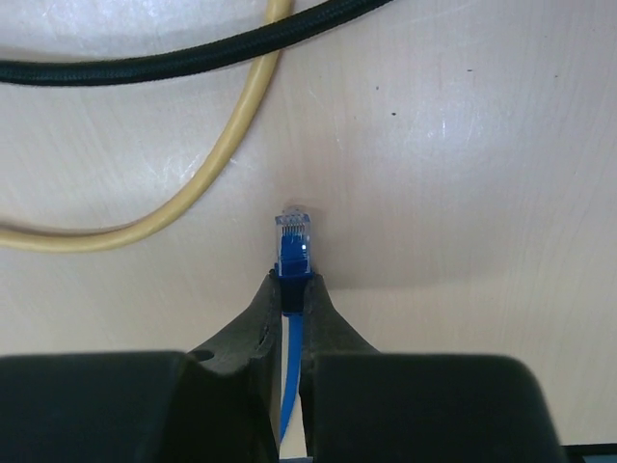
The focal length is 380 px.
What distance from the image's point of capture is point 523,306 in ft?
0.528

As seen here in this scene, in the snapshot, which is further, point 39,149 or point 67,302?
point 67,302

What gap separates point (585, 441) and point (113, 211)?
0.263 metres

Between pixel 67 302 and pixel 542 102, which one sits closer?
pixel 542 102

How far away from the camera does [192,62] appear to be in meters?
0.112

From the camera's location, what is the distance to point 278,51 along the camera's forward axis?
0.367 feet

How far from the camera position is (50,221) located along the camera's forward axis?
0.476 ft

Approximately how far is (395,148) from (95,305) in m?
0.142

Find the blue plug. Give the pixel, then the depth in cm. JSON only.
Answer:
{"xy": [294, 241], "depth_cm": 13.7}

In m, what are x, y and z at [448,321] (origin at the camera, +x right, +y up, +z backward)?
(0.061, -0.038, -0.166)

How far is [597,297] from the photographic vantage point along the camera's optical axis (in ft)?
0.517

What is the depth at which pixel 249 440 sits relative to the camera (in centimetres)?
6.0

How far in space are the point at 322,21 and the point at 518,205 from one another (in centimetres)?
9.3

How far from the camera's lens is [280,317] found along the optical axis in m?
0.098

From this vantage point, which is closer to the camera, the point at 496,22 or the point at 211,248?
the point at 496,22

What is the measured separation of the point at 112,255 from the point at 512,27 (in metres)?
0.160

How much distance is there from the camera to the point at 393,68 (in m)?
0.115

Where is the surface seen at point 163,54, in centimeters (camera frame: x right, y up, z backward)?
(-4.4, 5.4, -11.3)
